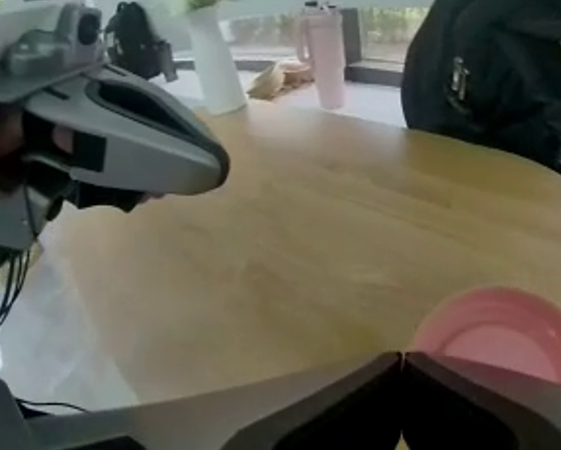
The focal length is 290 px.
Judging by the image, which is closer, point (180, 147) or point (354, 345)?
point (180, 147)

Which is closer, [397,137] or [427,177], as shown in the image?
[427,177]

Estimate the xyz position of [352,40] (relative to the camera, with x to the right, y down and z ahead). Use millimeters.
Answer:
(187, -587, 826)

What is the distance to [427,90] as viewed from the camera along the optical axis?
371 millimetres

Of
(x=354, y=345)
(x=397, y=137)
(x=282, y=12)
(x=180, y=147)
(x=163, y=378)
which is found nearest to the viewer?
(x=180, y=147)

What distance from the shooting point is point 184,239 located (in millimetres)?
390

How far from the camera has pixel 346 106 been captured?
2.342 feet

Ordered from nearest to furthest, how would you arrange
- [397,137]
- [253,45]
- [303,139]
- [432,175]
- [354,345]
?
1. [354,345]
2. [432,175]
3. [397,137]
4. [303,139]
5. [253,45]

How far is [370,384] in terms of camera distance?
0.287ft

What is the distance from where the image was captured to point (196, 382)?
0.810 ft

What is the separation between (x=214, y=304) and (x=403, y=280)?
0.595ft

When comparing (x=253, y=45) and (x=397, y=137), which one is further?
(x=253, y=45)

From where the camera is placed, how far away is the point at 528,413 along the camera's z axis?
4.8cm

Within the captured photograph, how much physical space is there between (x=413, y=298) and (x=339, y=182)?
193mm

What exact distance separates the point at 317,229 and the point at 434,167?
0.177 metres

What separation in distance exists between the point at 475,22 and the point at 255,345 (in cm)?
40.7

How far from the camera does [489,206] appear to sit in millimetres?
261

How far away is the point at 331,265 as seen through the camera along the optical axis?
0.284 meters

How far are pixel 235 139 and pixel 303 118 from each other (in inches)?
5.33

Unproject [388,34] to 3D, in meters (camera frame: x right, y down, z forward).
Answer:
(0.277, -0.576, 0.743)

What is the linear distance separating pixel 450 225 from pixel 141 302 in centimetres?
34.0

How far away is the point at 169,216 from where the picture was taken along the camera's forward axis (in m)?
0.442

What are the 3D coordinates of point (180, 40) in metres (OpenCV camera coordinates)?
(-0.603, -0.957, 1.525)
